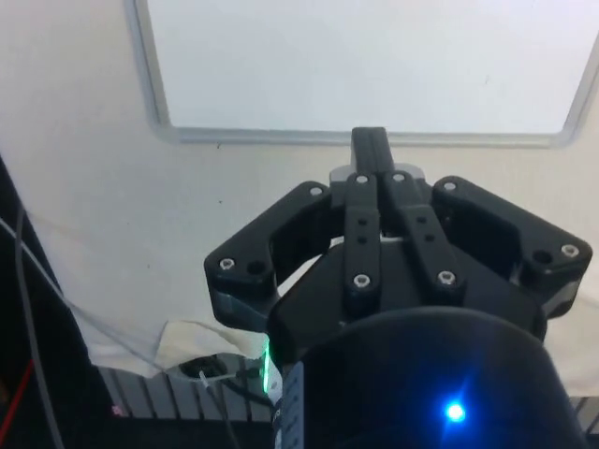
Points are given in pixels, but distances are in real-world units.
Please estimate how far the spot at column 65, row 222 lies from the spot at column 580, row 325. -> 65.6 cm
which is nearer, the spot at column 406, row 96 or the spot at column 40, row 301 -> The spot at column 406, row 96
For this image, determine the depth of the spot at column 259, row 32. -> 48.5 cm
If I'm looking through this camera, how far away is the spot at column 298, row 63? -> 50.4 cm
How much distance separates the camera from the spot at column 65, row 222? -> 66.4 cm
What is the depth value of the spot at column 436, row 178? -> 58.8 cm
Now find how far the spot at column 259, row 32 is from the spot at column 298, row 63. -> 4.3 cm
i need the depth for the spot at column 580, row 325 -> 74.7 cm
